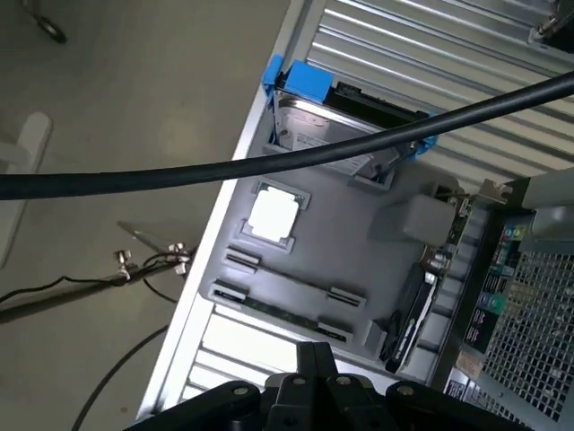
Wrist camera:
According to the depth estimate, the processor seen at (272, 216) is 35 cm from the camera.
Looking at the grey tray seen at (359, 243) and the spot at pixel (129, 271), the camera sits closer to the grey tray seen at (359, 243).
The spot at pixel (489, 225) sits 35 cm from the camera.
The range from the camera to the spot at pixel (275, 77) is 21 cm.
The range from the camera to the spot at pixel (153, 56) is 126 cm.
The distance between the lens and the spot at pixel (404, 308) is 30 cm.
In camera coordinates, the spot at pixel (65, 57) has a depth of 127 cm.
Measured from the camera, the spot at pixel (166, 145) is 124 cm away.
